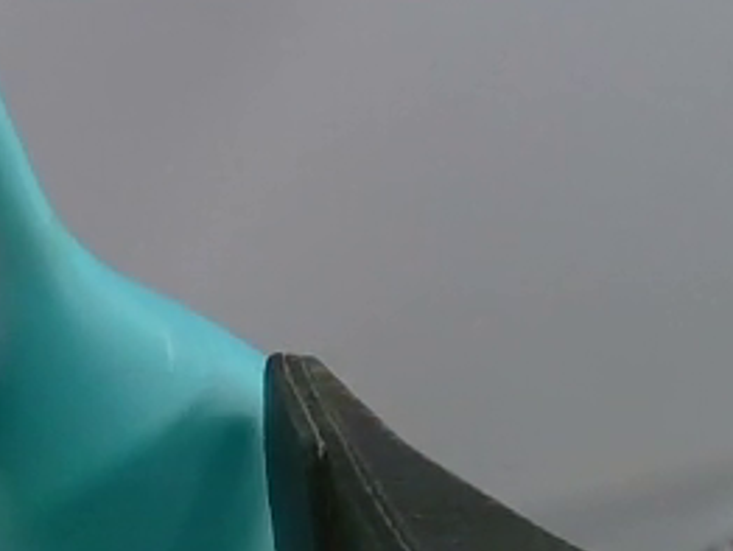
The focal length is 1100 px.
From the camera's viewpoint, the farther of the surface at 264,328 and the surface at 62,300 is the surface at 264,328.
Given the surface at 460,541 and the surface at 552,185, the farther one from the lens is the surface at 552,185.
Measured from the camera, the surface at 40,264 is 14 centimetres away.
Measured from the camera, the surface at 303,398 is 12 centimetres away.
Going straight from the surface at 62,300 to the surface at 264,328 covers 71 centimetres.
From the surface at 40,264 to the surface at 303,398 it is 4 centimetres.
